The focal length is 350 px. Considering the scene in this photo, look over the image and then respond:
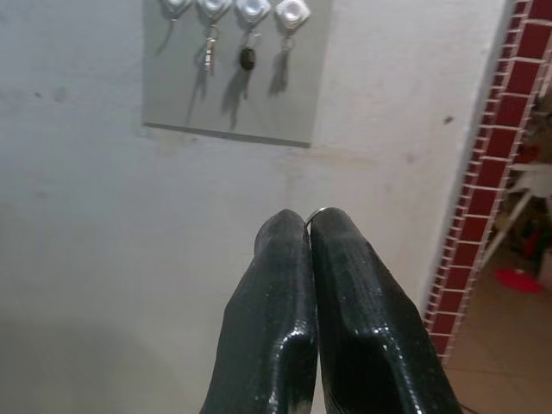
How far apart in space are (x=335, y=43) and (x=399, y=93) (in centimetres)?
14.0

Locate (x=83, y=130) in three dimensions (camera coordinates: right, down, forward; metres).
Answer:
(-0.346, -0.133, 0.623)

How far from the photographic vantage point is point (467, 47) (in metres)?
0.59

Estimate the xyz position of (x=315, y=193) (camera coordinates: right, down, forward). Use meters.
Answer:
(0.070, -0.021, 0.656)

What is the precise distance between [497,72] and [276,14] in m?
0.38

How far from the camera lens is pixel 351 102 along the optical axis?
603 millimetres

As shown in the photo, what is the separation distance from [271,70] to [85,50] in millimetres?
309

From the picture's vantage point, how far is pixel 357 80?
23.30 inches

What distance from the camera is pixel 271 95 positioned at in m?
0.59

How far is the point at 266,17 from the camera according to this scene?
539 mm

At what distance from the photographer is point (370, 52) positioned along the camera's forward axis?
1.898 ft

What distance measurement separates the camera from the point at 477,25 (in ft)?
1.89

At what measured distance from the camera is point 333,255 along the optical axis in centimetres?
7.1

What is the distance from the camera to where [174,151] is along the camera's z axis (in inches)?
24.76

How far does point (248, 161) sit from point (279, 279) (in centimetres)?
57.8

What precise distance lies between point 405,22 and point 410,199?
12.04 inches

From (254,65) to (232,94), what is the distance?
0.194ft

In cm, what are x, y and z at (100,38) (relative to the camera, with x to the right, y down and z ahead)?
(-28.8, -27.2, 56.9)
